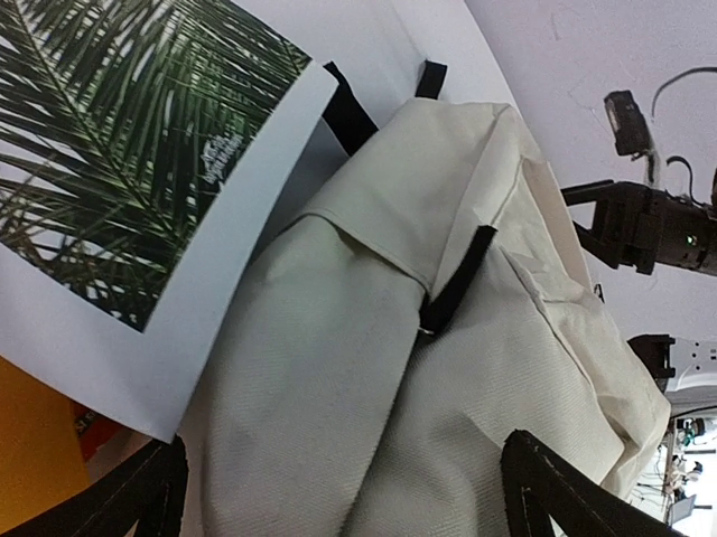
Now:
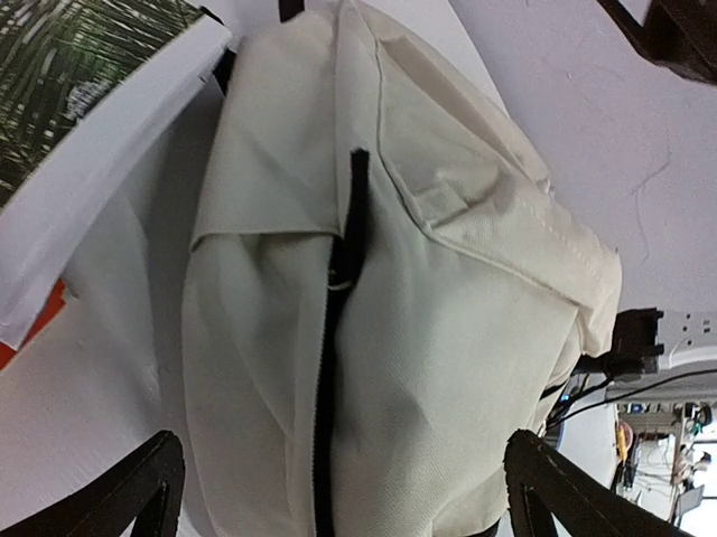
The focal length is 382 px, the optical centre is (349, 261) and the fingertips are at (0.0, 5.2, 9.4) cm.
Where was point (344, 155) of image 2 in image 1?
[462, 229]
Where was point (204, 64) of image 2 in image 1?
[325, 106]
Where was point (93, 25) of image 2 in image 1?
[207, 64]
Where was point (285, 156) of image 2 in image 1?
[407, 203]
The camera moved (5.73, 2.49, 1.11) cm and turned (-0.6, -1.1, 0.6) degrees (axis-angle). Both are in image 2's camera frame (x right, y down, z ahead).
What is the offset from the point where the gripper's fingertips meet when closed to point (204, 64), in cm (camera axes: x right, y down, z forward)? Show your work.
In image 1: (325, 106)
Lens distortion: too large to triangulate
Depth ~ 15.7 cm
Right of the camera ~ -6.9 cm
Down from the camera ~ -9.4 cm
From the fingertips = (right, down, depth) - fingertips = (-6.9, -9.4, 15.7) - (0.0, 5.2, 9.4) = (-6.9, -14.6, 6.3) cm
Between the fingers? no
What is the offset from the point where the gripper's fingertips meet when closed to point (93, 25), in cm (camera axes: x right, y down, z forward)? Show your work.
In image 1: (207, 64)
Lens distortion: too large to triangulate
Depth ~ 11.8 cm
Right of the camera ~ -11.1 cm
Down from the camera ~ -10.3 cm
From the fingertips = (right, down, depth) - fingertips = (-11.1, -10.3, 11.8) - (0.0, 5.2, 9.4) = (-11.1, -15.5, 2.4) cm
Between the fingers? no
